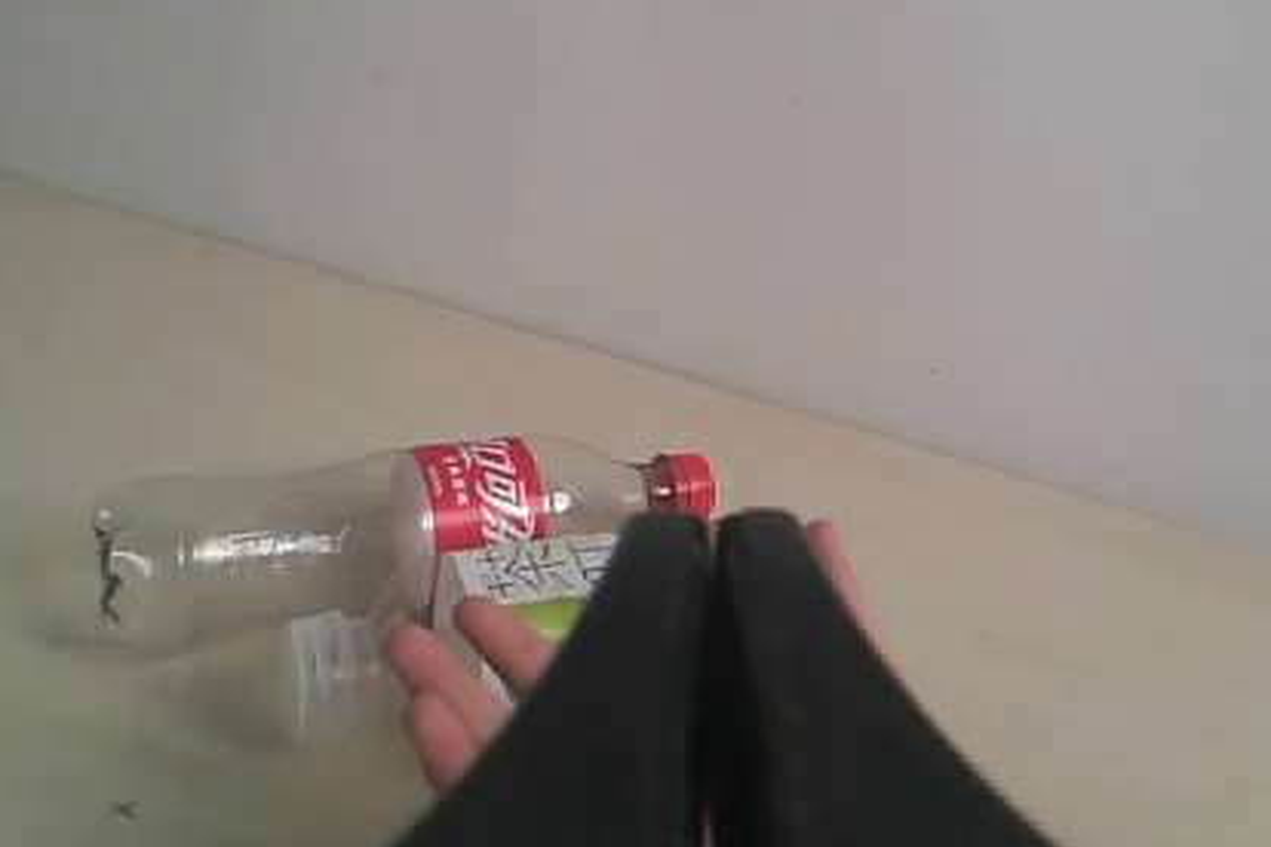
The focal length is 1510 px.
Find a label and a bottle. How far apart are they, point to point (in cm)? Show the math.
Label: pixel (486, 483), depth: about 57.7 cm
Bottle: pixel (207, 560), depth: about 55.9 cm
Difference in the image plane: about 10.3 cm
Depth difference = 57.7 - 55.9 = 1.8 cm
Total distance = sqrt(difference in the image plane^2 + depth difference^2) = sqrt(10.3^2 + 1.8^2) = 10.5 cm
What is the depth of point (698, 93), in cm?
74.8
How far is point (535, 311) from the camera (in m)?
0.824
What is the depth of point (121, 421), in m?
0.688
